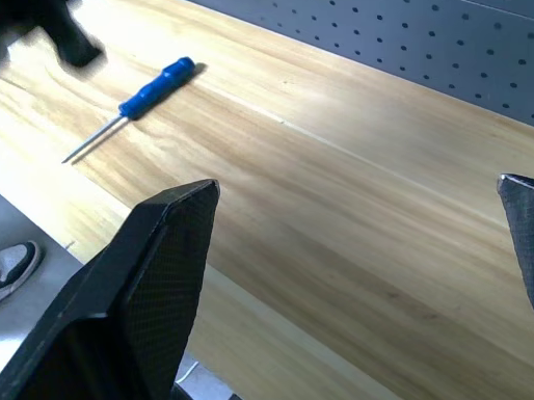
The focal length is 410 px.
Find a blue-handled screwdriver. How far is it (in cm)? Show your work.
Pixel: (178, 73)
Endpoints: (66, 157), (192, 62)
Span in pixels = sqrt((192 - 66)**2 + (157 - 62)**2) = 158 px
Real span ~ 15.0 cm
Distance from the camera = focal length * real span / span in pixels = 410 * 15.0 / 158 = 38.9 cm
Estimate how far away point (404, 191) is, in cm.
31.1
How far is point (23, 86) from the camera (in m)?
0.452
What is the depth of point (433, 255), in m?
0.280
